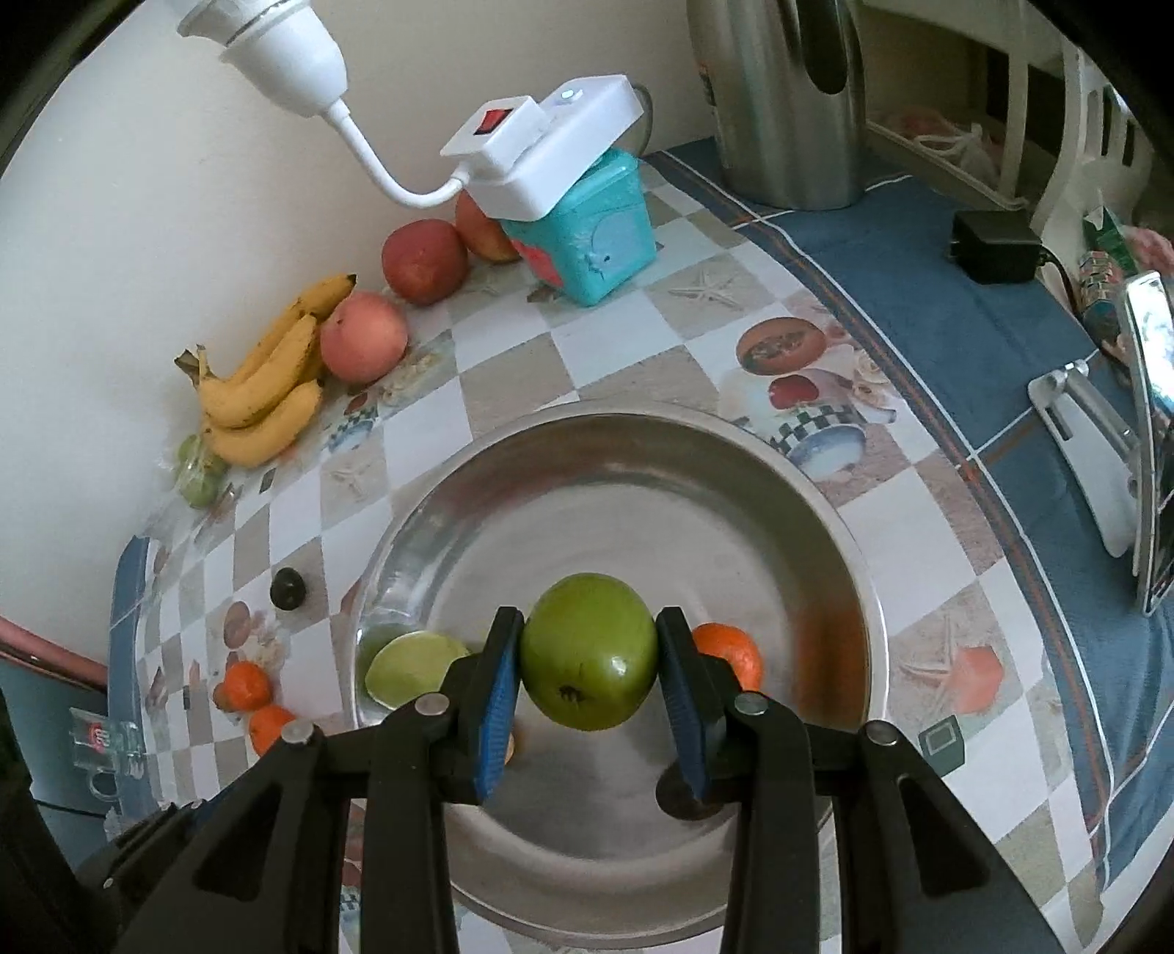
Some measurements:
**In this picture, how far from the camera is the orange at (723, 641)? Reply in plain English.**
The picture puts the orange at (723, 641) at a depth of 0.150 metres.

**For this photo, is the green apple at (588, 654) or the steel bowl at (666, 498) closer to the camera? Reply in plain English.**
Of the green apple at (588, 654) and the steel bowl at (666, 498), the lower depth value goes to the green apple.

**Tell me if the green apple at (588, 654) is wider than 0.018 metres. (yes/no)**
yes

